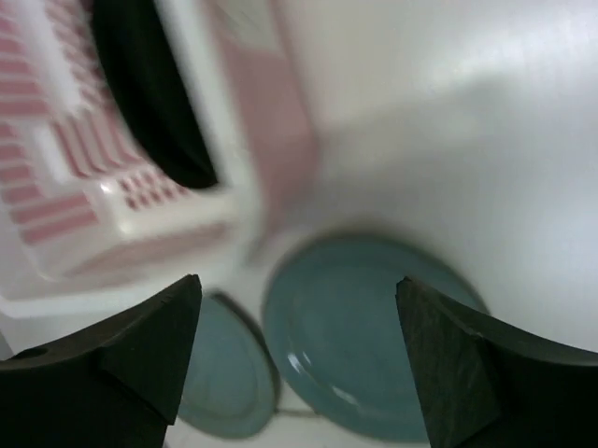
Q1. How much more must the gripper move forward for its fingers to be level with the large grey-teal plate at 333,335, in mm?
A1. 73 mm

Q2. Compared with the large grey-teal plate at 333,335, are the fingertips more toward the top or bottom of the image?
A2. Top

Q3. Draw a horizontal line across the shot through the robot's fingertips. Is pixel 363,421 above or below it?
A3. Below

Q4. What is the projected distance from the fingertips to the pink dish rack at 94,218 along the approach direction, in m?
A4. 0.191 m

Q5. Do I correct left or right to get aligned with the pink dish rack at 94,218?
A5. Left

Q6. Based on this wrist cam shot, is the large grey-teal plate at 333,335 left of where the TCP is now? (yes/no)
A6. No

